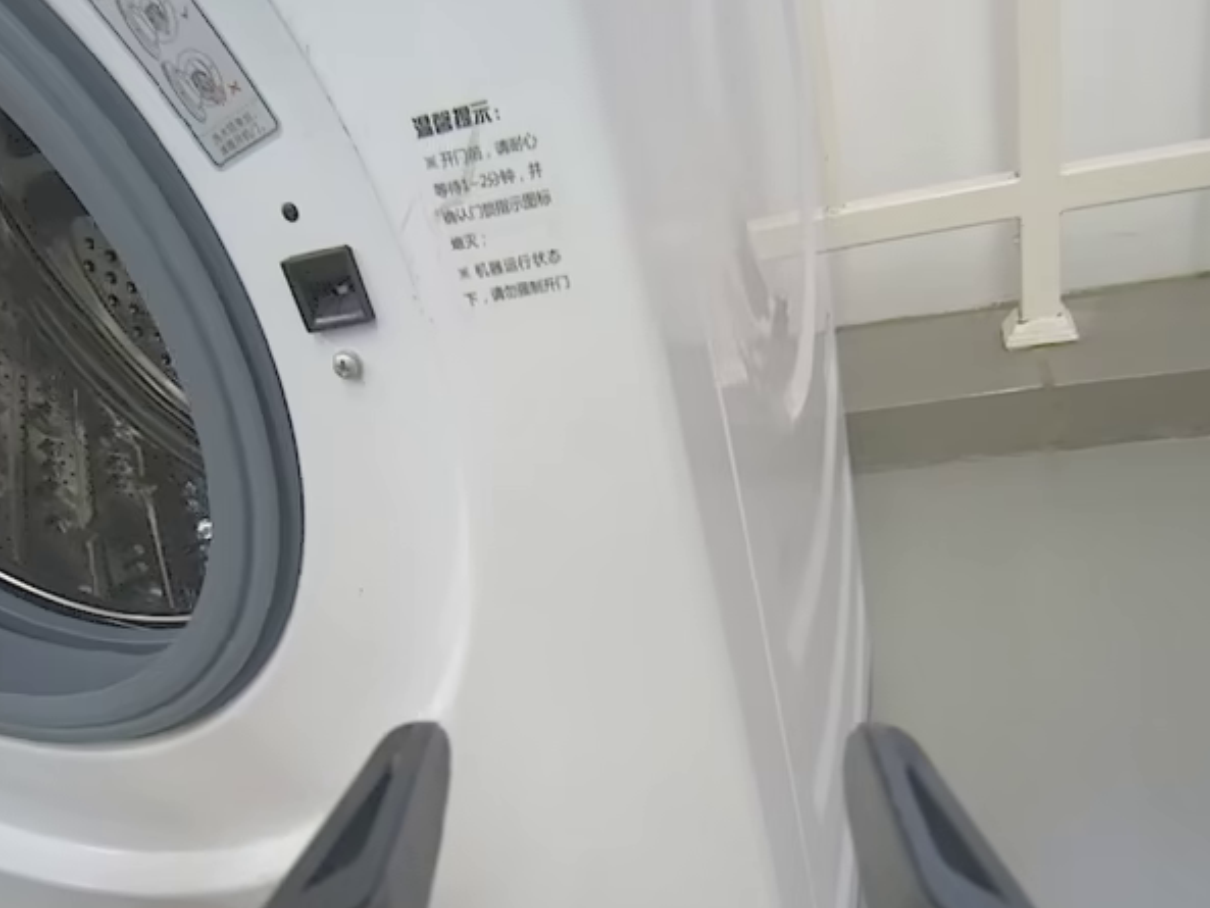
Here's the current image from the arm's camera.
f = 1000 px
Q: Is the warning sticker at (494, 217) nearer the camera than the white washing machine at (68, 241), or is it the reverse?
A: the warning sticker
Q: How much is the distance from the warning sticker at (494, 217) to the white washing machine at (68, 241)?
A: 50.5 centimeters
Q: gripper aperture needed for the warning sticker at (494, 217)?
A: 3.1 centimeters
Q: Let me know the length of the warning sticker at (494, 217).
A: 4.4 centimeters
